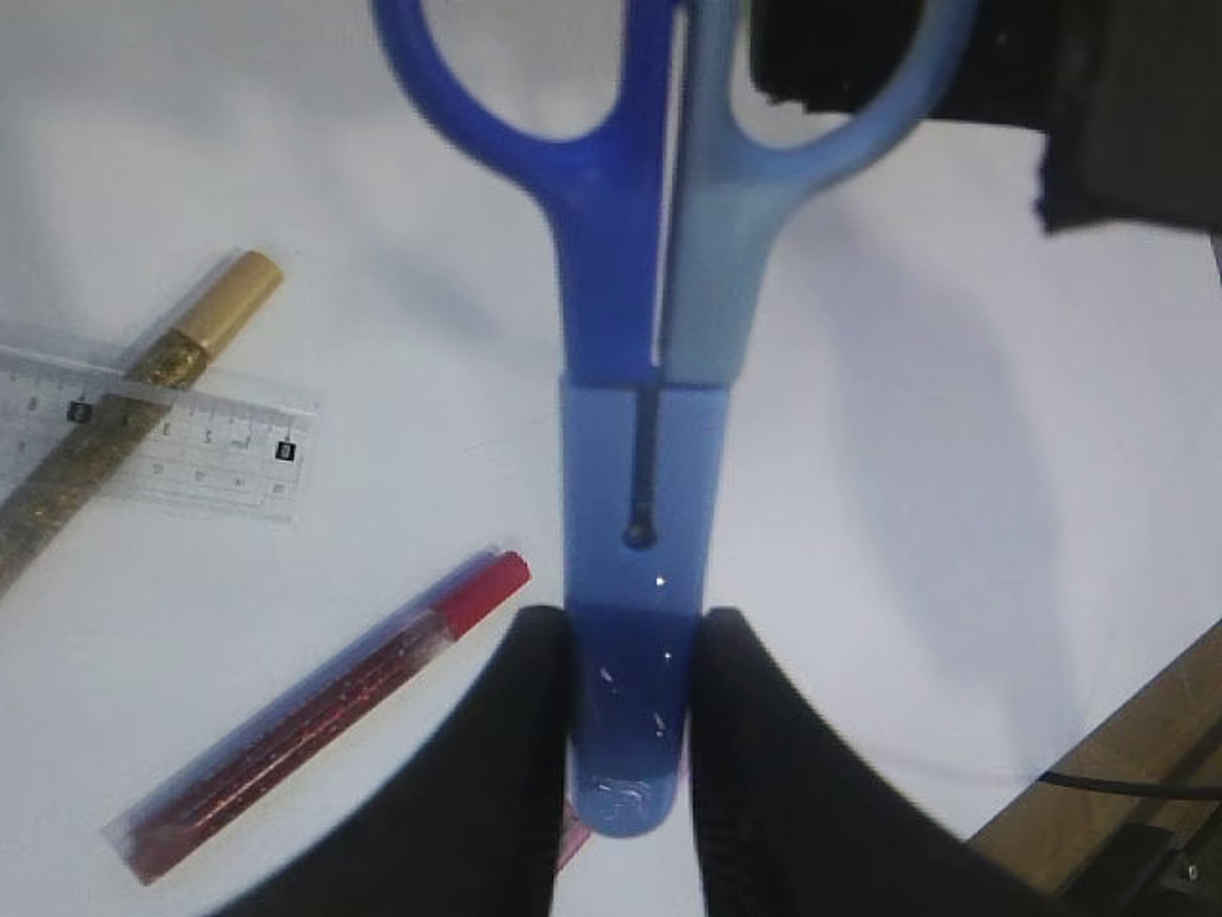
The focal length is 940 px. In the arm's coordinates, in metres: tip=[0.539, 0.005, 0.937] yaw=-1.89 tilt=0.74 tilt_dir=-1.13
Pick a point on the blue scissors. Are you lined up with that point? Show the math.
Blue scissors: pixel (640, 287)
Where the gripper would land if lowered vertically: (630, 674)
Offset right in the image ≈ -0.019 m
Offset up in the image ≈ 0.041 m
Image right, in the arm's axes = (cos(yaw), sin(yaw)) = (cos(-1.89), sin(-1.89)) = (-0.314, -0.949)
Image up, in the arm's axes = (-sin(yaw), cos(yaw)) = (0.949, -0.314)
Move = offset right * image right + offset up * image up = -0.019 * (-0.314, -0.949) + 0.041 * (0.949, -0.314) = (0.045, 0.005) m
Target = tip + move = (0.539, 0.005) + (0.045, 0.005) = (0.584, 0.010) m
Distance to move = sqrt(0.045^2 + 0.005^2) = 0.045 m
Lined up (within 0.02 m)? 0.045 >= 0.02, so no
